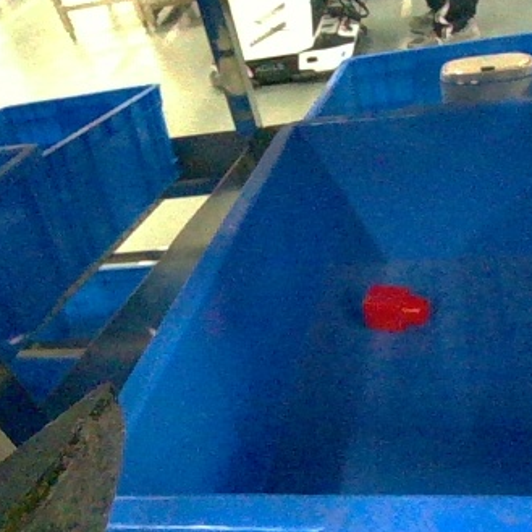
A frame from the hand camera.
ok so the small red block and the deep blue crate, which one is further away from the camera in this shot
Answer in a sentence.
Measured from the camera, the farther of the small red block and the deep blue crate is the small red block.
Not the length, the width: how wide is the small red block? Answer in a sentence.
The physical width of the small red block comes out to 1.8 inches.
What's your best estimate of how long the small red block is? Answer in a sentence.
Taking its longest dimension, the small red block measures about 2.7 inches.
